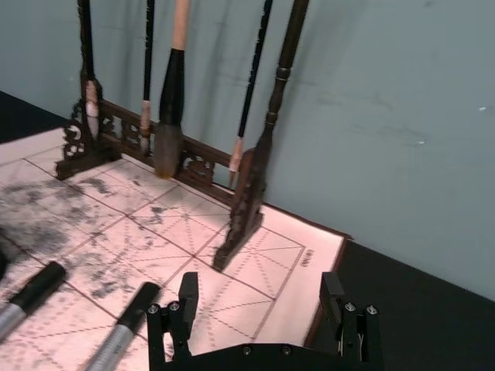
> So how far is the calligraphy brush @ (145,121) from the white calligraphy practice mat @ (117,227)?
About 5 inches
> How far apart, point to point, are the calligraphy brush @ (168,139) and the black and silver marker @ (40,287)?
About 7 inches
